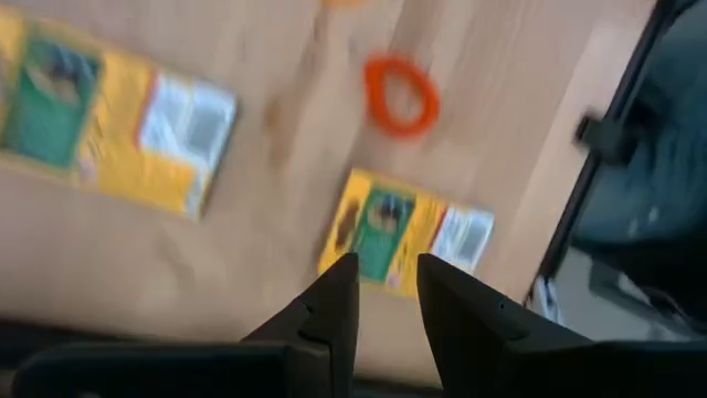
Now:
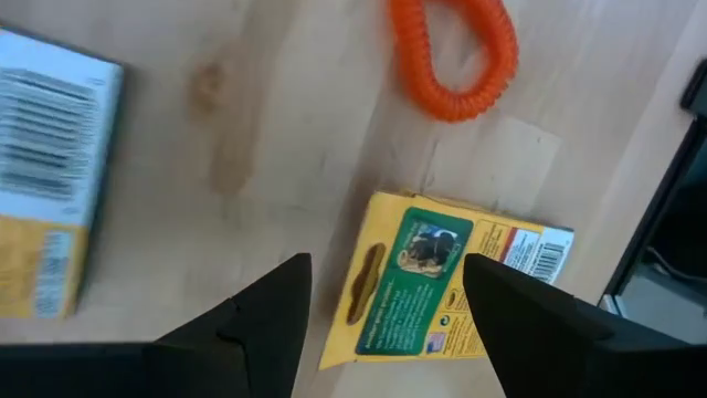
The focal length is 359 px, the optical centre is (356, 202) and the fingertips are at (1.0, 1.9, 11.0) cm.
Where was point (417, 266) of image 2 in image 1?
[380, 223]
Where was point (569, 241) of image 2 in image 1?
[491, 222]
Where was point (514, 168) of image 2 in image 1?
[449, 170]
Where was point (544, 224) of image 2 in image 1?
[469, 205]
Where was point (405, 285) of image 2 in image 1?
[373, 235]
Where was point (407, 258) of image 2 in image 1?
[373, 216]
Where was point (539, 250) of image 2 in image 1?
[467, 225]
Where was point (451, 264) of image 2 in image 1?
[402, 225]
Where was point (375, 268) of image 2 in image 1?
[353, 216]
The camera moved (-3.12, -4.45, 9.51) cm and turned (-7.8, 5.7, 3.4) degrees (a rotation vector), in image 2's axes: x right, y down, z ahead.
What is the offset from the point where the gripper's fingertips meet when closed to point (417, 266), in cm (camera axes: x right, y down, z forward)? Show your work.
Same point in image 1: (380, 223)
Lens distortion: small
Corrected for the turn = (380, 223) rotated by (7.8, -5.7, -3.4) degrees = (344, 174)
Disparity in y = 174 - 266 = -92 px
Pixels from centre = 174 - 202 = -28 px
Depth = (focal length * move down - pixels from centre * move ahead) / disparity = (359 * (-4.45) - (-28) * 9.51) / (-92) = (-1597.55 - (-266.28)) / (-92) = -1331.27 / (-92) = 14.5 cm
Right of the camera = (x - centre x) * depth / focal length = (417 - 356) * 14.5 / 359 = 2.5 cm
Down from the camera = (y - centre y) * depth / focal length = (266 - 202) * 14.5 / 359 = 2.6 cm
Offset = (right, down, depth) - fingertips = (2.5, 2.6, 14.5) - (1.0, 1.9, 11.0) = (1.5, 0.7, 3.5) cm
Between the fingers? no
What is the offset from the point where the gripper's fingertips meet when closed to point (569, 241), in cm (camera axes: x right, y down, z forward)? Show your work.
Same point in image 1: (491, 222)
Lens distortion: small
Corrected for the turn = (491, 222) rotated by (7.8, -5.7, -3.4) degrees = (451, 166)
Disparity in x = 451 - 569 = -118 px
Pixels from centre = 451 - 356 = 95 px
Depth = (focal length * move right - pixels from centre * move ahead) / disparity = (359 * (-3.12) - 95 * 9.51) / (-118) = (-1120.08 - 903.45) / (-118) = -2023.53 / (-118) = 17.1 cm
Right of the camera = (x - centre x) * depth / focal length = (569 - 356) * 17.1 / 359 = 10.1 cm
Down from the camera = (y - centre y) * depth / focal length = (241 - 202) * 17.1 / 359 = 1.9 cm
Offset = (right, down, depth) - fingertips = (10.1, 1.9, 17.1) - (1.0, 1.9, 11.0) = (9.1, 0.0, 6.1) cm
Between the fingers? no
